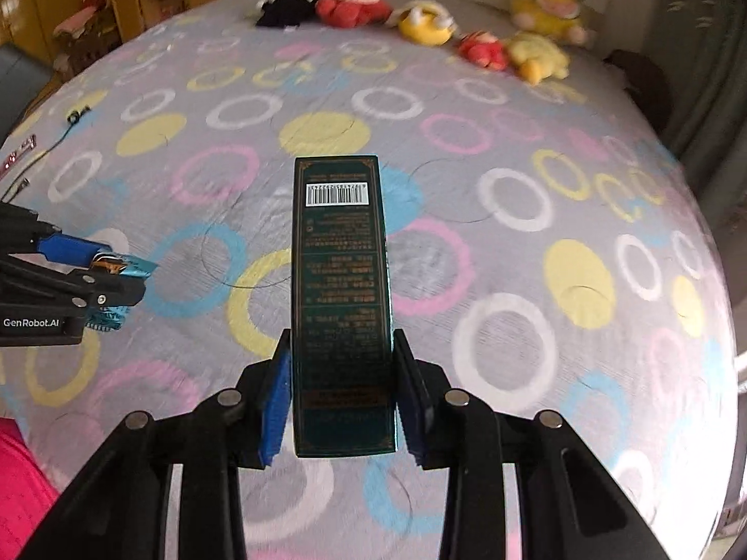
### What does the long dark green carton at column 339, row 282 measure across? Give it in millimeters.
It's about 34 millimeters across.

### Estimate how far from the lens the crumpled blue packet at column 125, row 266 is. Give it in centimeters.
The depth is 15.3 centimeters.

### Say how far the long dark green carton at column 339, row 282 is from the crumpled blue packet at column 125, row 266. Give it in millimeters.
About 133 millimeters.

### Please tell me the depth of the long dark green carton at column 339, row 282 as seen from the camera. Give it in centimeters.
Roughly 11.1 centimeters.

